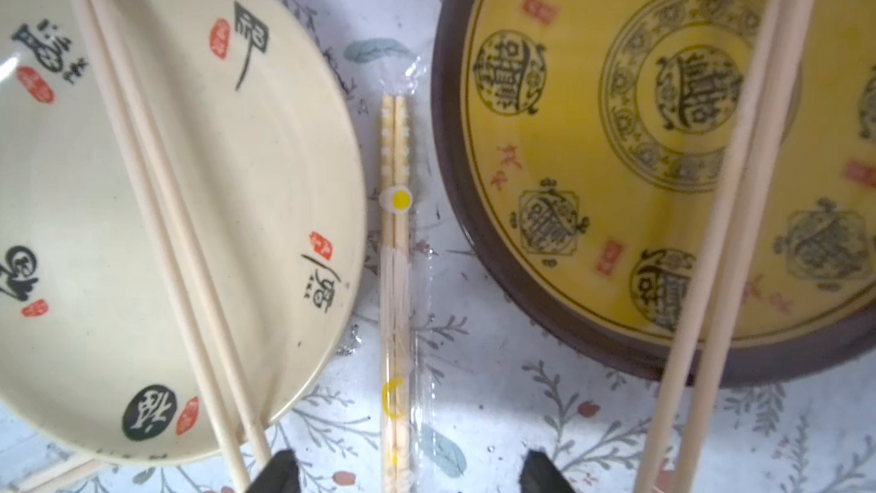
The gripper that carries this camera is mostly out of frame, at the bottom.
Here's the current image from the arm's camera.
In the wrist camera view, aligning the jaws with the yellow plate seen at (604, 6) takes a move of 6 centimeters to the right and 9 centimeters up.
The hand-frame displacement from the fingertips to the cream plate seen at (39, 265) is 13 centimeters to the left, 2 centimeters up and 6 centimeters forward.
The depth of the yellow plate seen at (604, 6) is 12 centimeters.
